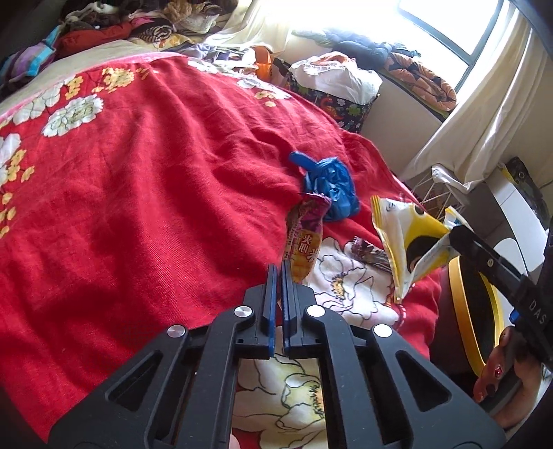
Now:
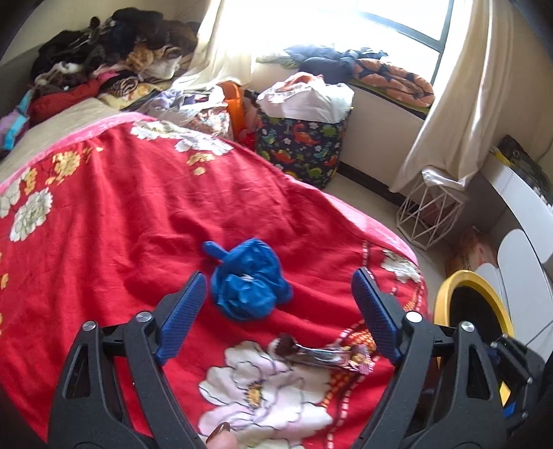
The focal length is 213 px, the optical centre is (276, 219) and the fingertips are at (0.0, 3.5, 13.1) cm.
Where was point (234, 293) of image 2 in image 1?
[326, 191]
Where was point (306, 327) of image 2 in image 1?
[372, 237]
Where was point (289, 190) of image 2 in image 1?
[346, 138]
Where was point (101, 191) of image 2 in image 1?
[173, 97]
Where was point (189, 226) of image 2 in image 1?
[274, 139]
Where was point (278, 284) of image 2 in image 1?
[352, 197]
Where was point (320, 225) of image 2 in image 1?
[372, 168]
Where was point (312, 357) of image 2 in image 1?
[380, 259]
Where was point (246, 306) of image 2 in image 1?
[335, 204]
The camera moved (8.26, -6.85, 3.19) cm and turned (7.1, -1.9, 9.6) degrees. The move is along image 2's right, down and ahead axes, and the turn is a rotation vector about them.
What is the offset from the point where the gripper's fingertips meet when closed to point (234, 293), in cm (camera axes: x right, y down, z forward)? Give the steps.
In image 1: (326, 191)
Lens distortion: small
Without the rotation = (326, 191) rotated by (-7.1, 1.9, -9.6) degrees = (330, 209)
Disparity in x = 330 - 234 = 96 px
Pixels from centre = 330 - 276 = 54 px
Depth = (focal length * move right - pixels from centre * move ahead) / disparity = (213 * 8.26 - 54 * 3.19) / 96 = (1759.38 - 172.26) / 96 = 1587.12 / 96 = 16.5 cm
Right of the camera: about -3.5 cm
Down from the camera: about 6.1 cm
Offset = (right, down, depth) - fingertips = (-3.5, 6.1, 16.5) - (0.0, 3.5, 13.1) = (-3.5, 2.6, 3.4) cm
Is that point where the fingertips would close? no
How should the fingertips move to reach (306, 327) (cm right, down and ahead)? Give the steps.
In image 1: (372, 237)
Lens distortion: too large to triangulate
Depth by eye: about 16.7 cm
Right of the camera: about 2.6 cm
Down from the camera: about 9.4 cm
Offset = (right, down, depth) - fingertips = (2.6, 9.4, 16.7) - (0.0, 3.5, 13.1) = (2.6, 5.9, 3.6) cm
Is that point where the fingertips would close? no
